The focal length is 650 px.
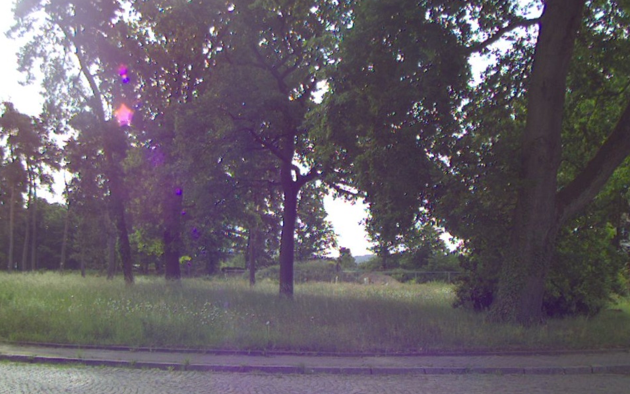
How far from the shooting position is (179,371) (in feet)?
31.3

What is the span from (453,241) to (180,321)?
1053cm

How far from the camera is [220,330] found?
12.9 meters

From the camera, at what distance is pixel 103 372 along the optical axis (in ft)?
29.7

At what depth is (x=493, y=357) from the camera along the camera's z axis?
12395mm

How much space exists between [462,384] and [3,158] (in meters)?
69.8

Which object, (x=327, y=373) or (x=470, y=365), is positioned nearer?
(x=327, y=373)

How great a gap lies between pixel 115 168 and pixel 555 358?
29.3m

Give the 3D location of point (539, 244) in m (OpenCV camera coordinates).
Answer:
(5.74, 1.23, 17.99)

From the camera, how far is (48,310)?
1346 centimetres

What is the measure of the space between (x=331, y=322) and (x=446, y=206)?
7.36 metres

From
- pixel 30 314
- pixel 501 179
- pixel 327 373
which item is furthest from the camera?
pixel 501 179

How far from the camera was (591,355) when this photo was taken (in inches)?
520

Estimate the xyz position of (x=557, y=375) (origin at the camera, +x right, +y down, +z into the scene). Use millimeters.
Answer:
(3823, 2752, 10891)

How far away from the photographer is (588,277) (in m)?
20.8

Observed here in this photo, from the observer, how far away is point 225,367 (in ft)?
34.8

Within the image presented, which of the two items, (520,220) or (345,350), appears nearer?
(345,350)

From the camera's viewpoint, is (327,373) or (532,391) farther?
(327,373)

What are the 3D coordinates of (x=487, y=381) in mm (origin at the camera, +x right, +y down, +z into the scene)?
(2479, 2594, 9778)

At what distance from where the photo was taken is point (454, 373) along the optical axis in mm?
10645

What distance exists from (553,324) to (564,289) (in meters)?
8.57

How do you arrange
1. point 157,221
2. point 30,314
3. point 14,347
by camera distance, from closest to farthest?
point 14,347
point 30,314
point 157,221

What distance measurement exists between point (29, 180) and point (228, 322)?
7085 centimetres
